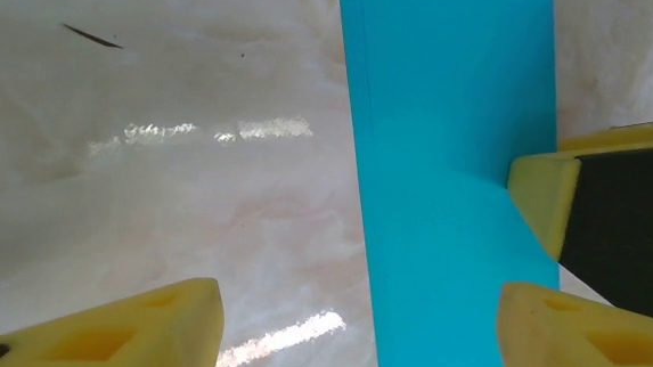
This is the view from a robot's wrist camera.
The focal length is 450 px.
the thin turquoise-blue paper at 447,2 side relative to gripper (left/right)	right
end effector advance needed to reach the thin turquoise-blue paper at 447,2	106 mm
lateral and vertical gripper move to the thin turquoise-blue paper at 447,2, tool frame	right by 32 mm / up by 44 mm
